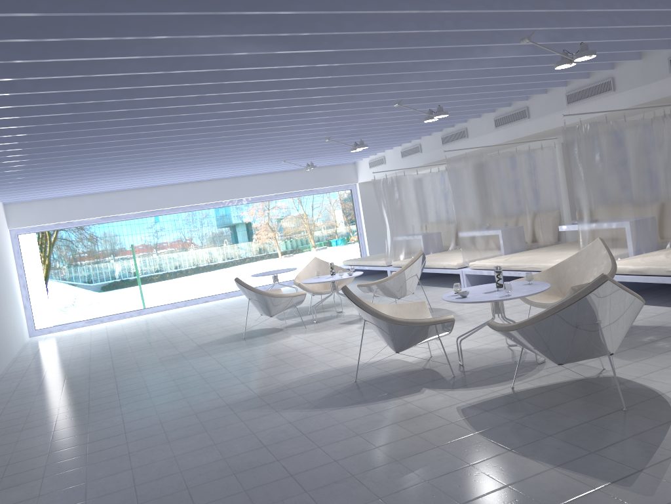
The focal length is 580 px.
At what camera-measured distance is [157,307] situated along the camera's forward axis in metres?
11.5

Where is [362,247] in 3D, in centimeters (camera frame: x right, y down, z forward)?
(60, -10, 1324)

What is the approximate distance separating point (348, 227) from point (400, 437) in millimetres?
11746

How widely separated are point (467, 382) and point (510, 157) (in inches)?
206

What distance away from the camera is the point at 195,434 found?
389 centimetres

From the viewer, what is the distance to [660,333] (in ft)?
14.9

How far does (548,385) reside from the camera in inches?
148

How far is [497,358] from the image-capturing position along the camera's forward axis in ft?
15.0

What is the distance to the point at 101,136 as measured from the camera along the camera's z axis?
19.1ft

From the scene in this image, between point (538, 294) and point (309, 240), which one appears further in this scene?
point (309, 240)

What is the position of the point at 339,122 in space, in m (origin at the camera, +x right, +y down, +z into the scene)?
(0.06, -1.68, 7.54)

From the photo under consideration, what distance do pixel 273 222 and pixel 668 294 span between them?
9645 mm

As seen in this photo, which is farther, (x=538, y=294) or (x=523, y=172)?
(x=523, y=172)

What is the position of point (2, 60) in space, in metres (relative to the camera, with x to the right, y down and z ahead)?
(-1.90, -1.09, 3.31)

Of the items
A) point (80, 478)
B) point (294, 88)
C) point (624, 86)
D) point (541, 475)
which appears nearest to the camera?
point (541, 475)

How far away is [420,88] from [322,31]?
2504mm

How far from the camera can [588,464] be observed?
2.64 m

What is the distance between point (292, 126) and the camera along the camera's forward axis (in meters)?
7.29

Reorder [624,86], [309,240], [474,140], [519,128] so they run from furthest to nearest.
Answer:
[309,240] > [474,140] > [519,128] > [624,86]

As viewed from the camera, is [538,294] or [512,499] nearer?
[512,499]

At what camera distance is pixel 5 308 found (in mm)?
8605

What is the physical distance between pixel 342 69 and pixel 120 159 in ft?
12.7

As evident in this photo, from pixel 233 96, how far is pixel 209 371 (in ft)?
8.59
